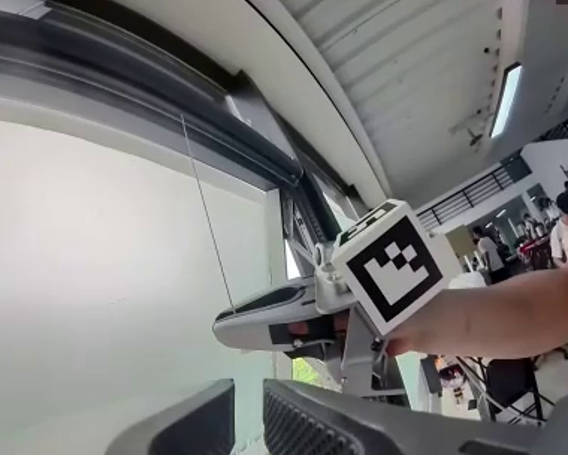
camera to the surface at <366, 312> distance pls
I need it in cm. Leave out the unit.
13.6

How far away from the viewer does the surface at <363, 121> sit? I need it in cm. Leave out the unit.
214.6

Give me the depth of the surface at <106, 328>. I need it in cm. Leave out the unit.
26.2

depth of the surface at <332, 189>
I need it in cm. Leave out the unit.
213.4

